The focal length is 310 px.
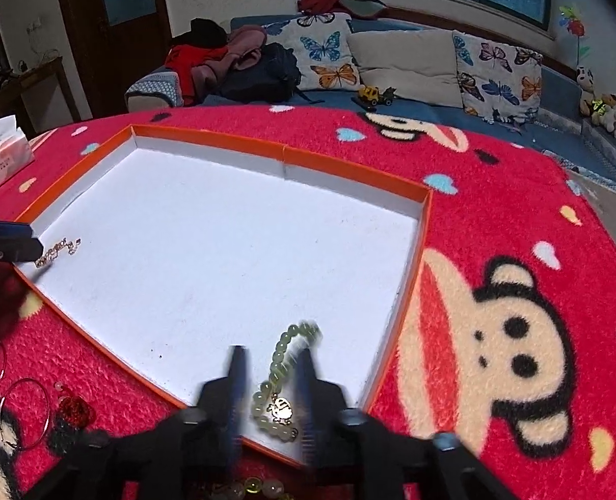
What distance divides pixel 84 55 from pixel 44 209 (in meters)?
2.458

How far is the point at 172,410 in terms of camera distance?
13.4cm

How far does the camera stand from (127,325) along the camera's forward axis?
0.162 metres

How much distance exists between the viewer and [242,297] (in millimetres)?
180

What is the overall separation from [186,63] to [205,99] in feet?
0.641

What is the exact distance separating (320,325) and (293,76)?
1337 millimetres

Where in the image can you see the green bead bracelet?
(277,377)

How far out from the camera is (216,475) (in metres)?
0.061

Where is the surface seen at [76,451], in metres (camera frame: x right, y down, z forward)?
(-0.057, 0.050, 0.050)

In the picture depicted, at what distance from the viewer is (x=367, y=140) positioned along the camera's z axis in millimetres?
314

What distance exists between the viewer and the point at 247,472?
0.378 ft

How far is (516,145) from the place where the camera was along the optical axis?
1.156 feet

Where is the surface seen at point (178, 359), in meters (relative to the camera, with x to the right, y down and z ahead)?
(-0.069, 0.059, 0.151)

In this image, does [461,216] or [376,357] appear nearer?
[376,357]

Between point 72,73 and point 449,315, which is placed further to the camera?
point 72,73

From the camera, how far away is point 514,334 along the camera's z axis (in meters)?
0.164

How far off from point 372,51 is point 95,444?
5.705ft
